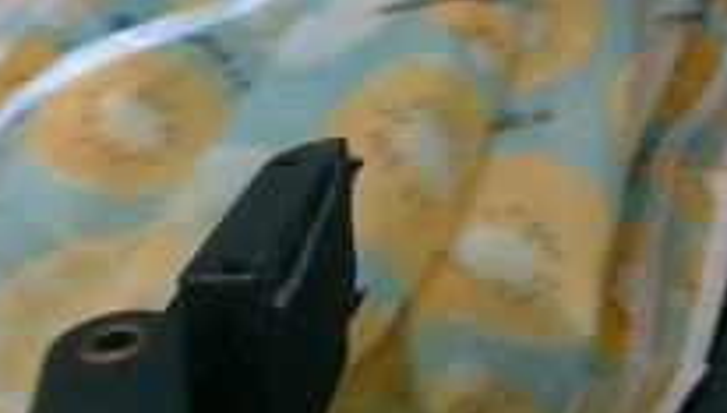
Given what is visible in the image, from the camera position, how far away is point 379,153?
143 millimetres

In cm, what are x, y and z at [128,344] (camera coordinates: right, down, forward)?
(-2.0, 1.2, 7.4)

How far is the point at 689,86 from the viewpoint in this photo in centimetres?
23.6

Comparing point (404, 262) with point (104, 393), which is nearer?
point (104, 393)

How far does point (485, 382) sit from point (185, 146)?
0.10 meters

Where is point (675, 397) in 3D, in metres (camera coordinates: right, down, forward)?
(0.085, 0.052, 0.202)

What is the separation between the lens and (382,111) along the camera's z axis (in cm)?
15.4

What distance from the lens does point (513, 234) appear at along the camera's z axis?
5.76 inches

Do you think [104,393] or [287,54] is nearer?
[104,393]

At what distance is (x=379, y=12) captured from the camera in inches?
6.90

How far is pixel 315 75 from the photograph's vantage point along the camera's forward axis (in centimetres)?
16.8

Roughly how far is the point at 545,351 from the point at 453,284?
0.065ft

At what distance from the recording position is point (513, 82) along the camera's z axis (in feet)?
0.56

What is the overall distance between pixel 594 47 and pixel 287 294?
0.412 ft

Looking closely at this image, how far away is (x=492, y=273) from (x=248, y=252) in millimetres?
72

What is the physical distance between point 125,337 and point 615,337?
0.533 feet

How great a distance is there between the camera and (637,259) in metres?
0.22

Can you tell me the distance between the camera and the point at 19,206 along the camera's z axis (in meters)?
0.17

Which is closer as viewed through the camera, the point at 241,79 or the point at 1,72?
the point at 241,79

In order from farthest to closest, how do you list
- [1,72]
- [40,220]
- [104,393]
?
1. [1,72]
2. [40,220]
3. [104,393]

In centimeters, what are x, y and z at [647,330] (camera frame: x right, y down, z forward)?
(8.0, 3.5, 20.9)

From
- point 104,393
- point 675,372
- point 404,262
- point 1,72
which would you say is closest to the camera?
point 104,393

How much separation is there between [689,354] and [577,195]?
0.273 ft
